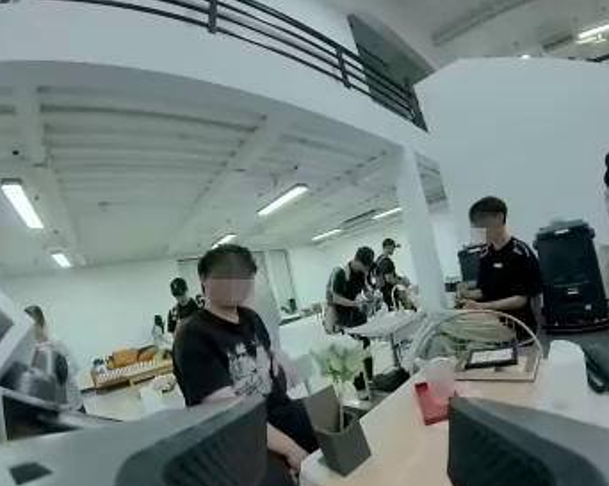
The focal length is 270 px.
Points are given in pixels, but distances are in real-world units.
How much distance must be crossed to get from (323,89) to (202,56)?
101.7cm

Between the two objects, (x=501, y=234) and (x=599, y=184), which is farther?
(x=599, y=184)

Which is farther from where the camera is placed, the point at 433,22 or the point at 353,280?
the point at 433,22

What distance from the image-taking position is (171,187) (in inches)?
119.13

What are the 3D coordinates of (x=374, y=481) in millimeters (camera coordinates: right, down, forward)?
(103, 406, 349)

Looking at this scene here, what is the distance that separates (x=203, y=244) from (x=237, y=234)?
79.7 centimetres

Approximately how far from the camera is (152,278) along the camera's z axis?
5096mm

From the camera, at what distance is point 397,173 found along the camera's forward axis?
9.278ft

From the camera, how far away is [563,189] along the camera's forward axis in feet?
6.42

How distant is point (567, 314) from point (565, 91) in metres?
2.37

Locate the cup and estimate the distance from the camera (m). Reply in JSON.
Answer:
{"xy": [440, 381], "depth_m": 0.532}

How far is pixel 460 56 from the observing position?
407.5cm

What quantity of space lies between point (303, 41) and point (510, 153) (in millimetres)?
2507

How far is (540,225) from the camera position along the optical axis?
216.0cm

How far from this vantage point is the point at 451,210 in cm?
303.7

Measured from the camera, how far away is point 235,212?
13.896ft

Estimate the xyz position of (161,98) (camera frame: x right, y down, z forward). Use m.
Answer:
(-1.038, -1.012, 1.744)

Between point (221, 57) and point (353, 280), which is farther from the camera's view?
point (353, 280)
